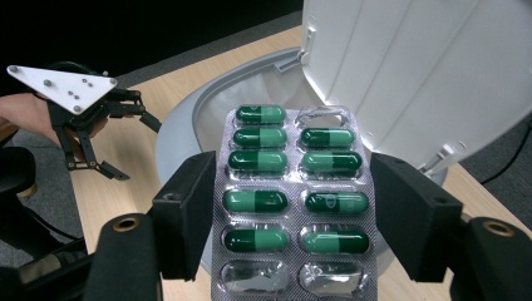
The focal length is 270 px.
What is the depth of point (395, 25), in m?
0.169
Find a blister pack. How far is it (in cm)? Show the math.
Position in the image: (294, 226)
Endpoints: (215, 202), (373, 202)
Apparent span = 373 − 215 = 158 px
Real span ≈ 4.9 cm
Depth = focal length × real span ÷ apparent span = 270 × 4.9 ÷ 158 = 8.4 cm
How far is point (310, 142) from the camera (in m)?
0.092
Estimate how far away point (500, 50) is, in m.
0.127
